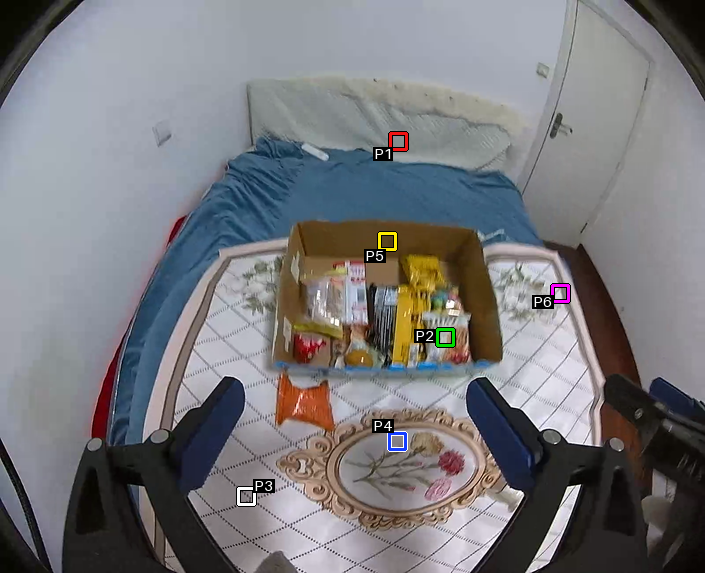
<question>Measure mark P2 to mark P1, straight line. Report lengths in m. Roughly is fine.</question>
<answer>1.27 metres.</answer>
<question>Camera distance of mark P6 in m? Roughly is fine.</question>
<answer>0.49 metres.</answer>
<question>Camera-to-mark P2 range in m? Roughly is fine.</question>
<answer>0.41 metres.</answer>
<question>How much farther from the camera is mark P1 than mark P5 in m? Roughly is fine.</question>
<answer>0.80 metres.</answer>
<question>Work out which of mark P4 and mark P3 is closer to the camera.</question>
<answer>Mark P3.</answer>
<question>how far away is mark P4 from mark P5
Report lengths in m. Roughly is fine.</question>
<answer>0.36 metres.</answer>
